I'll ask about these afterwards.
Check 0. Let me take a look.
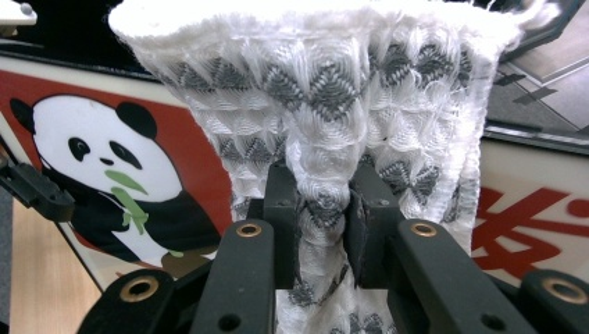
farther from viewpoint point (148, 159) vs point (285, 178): Point (148, 159)
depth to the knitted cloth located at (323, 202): 3.2 inches
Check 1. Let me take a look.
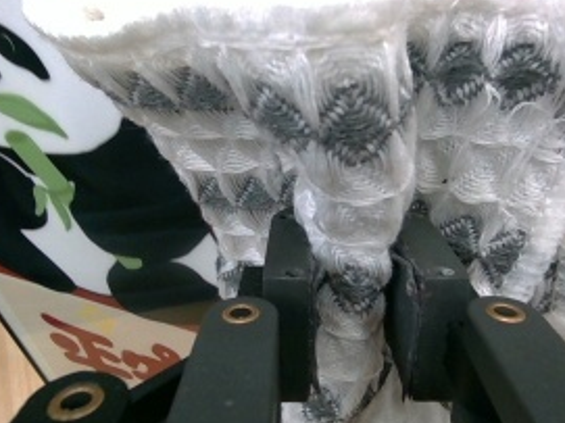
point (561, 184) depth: 3.1 inches
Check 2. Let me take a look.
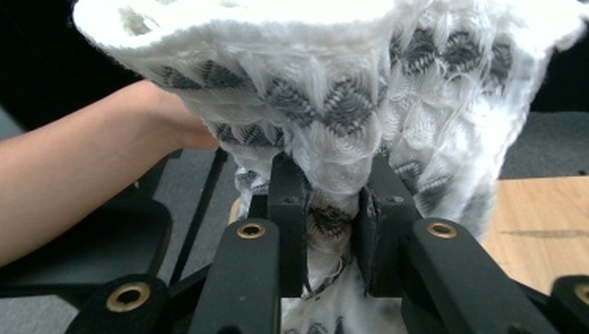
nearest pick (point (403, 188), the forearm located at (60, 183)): Point (403, 188)
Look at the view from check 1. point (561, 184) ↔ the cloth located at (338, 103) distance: 1.8 inches
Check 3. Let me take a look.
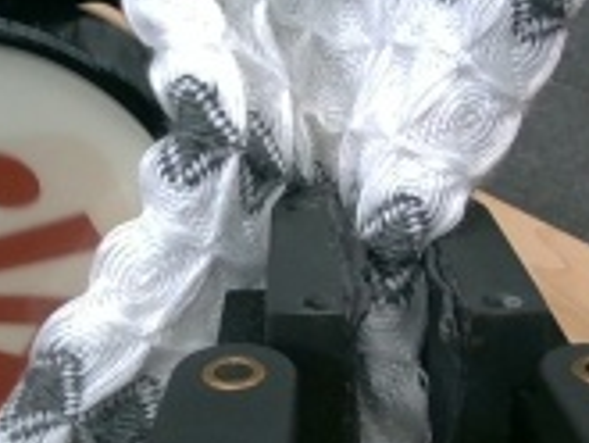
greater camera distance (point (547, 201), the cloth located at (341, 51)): Point (547, 201)
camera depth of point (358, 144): 3.8 inches
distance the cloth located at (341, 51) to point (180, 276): 1.4 inches
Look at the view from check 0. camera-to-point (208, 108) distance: 3.2 inches
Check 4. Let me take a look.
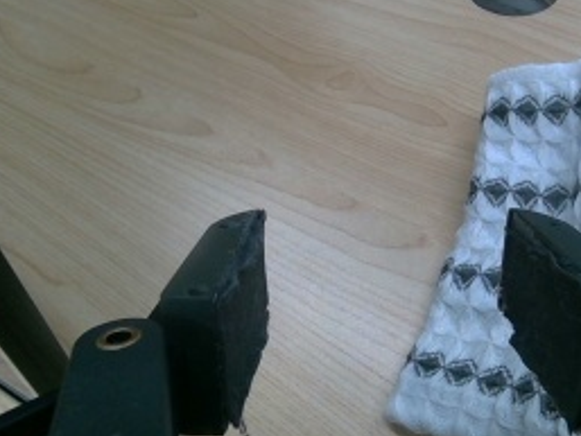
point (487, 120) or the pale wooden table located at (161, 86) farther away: The pale wooden table located at (161, 86)
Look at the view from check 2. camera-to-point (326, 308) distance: 3.9 inches
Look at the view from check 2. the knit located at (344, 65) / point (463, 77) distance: 1.5 inches
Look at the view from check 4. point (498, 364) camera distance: 5.8 inches
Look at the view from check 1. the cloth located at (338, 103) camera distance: 2.6 inches
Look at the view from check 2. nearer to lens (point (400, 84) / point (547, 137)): Point (400, 84)
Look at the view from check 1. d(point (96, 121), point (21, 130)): 1.2 inches
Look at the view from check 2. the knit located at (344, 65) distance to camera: 2.5 inches
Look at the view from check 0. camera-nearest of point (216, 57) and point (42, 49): Point (216, 57)
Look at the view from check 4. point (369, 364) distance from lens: 6.8 inches
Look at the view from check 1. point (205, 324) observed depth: 2.6 inches
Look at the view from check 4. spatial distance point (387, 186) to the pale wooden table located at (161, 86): 5.3 inches
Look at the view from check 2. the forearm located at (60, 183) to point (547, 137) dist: 57.1 inches
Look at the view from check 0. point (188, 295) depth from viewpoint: 2.5 inches
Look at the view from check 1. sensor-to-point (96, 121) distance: 5.2 inches
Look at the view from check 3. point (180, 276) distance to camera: 3.7 inches
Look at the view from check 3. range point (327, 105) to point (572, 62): 54.0 inches
